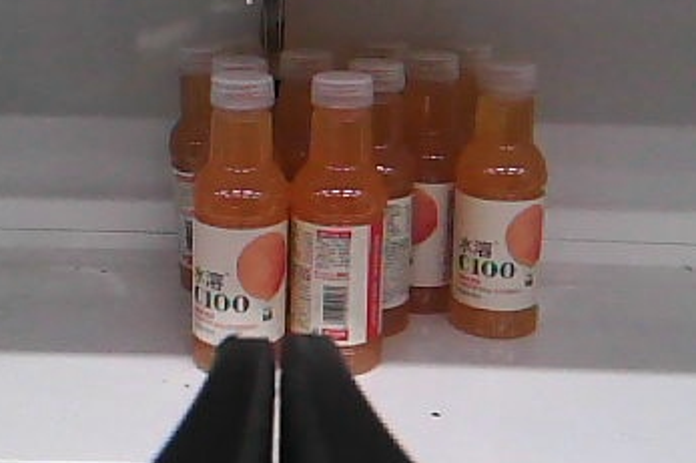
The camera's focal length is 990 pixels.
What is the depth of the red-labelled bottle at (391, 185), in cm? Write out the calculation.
Actual size ≈ 19.1 cm
Opposite edges: (375, 58), (409, 317)
Size in the image = sqrt((409 - 375)^2 + (317 - 58)^2) = 261 px
Distance = focal length * actual size / size in the image = 990 * 19.1 / 261 = 72.4 cm
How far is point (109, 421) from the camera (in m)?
0.59
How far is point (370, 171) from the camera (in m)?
0.63
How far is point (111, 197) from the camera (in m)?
0.87
